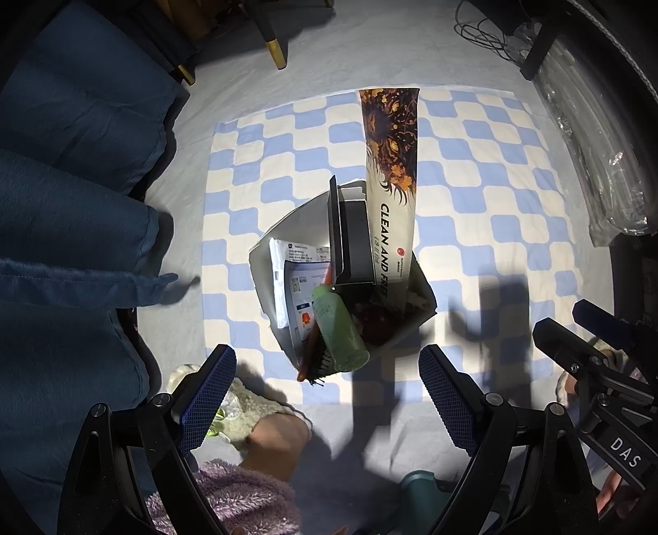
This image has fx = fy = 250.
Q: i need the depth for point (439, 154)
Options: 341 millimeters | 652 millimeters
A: 341 millimeters
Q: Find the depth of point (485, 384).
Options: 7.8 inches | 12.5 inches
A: 12.5 inches
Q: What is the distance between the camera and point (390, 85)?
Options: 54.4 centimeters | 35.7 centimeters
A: 35.7 centimeters
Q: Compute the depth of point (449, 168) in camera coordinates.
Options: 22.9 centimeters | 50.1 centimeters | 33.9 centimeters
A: 33.9 centimeters
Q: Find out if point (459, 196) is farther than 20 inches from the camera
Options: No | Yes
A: No
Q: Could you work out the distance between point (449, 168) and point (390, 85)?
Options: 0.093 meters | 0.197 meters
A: 0.197 meters
